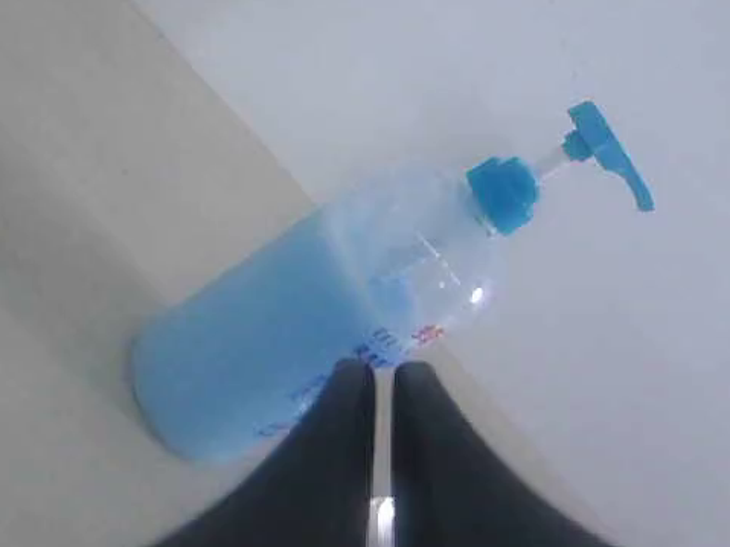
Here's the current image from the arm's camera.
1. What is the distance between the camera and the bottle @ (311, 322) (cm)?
Looks like 34.1 centimetres.
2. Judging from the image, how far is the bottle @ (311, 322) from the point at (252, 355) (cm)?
About 3.5 centimetres, straight-line.
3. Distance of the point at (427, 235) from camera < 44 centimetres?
yes
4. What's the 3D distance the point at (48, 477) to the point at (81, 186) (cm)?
19.0 centimetres
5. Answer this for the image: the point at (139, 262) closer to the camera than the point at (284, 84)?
yes
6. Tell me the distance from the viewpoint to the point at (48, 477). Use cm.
The camera is 32.5 centimetres from the point at (48, 477).
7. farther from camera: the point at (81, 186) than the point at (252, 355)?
yes
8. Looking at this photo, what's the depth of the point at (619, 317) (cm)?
It's about 69.6 centimetres away.
